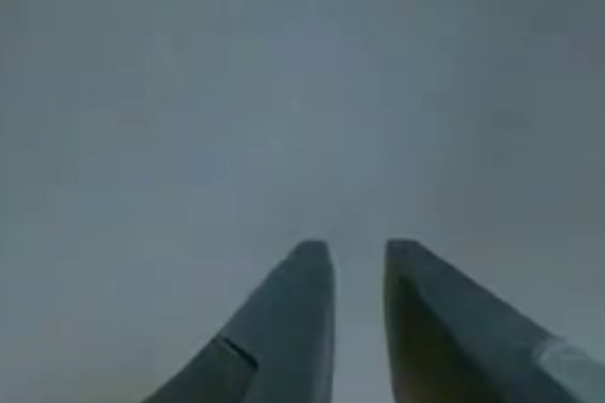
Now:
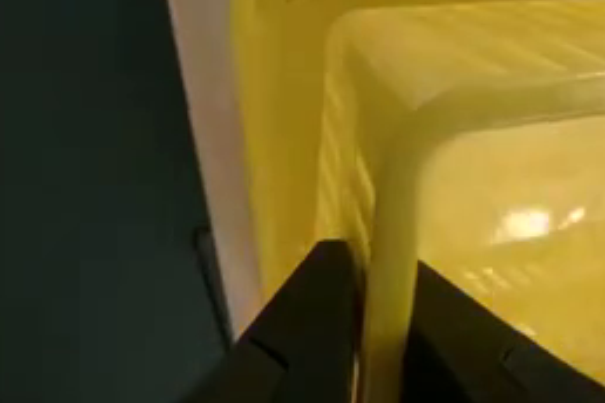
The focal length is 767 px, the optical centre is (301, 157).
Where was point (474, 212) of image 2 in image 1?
out of view
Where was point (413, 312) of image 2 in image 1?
on the gripper
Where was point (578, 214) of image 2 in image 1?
out of view
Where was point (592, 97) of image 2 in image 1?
out of view
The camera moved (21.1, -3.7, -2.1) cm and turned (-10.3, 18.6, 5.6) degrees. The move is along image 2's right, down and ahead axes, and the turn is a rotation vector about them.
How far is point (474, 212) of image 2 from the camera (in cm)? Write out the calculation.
In image 1: out of view, so can't triangulate
Depth ≈ 16.3 cm
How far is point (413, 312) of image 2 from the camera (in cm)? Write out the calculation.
In image 1: it moves with the camera, so can't triangulate
Depth ≈ 8.2 cm
